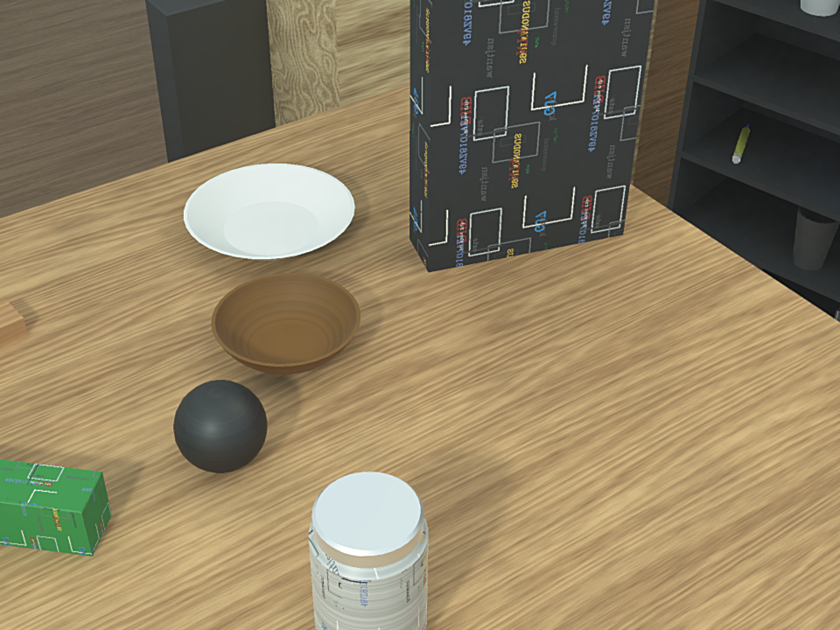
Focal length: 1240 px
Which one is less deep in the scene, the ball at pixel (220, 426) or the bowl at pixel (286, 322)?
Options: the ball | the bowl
the ball
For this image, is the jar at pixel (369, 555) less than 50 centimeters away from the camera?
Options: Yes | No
No
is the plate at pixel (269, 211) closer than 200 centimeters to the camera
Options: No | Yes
Yes
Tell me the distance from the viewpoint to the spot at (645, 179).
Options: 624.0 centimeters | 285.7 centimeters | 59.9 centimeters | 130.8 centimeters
285.7 centimeters
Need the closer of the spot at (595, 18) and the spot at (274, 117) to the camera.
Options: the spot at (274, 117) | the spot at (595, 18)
the spot at (595, 18)
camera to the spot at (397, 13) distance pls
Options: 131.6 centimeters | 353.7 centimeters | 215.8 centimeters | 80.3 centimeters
215.8 centimeters
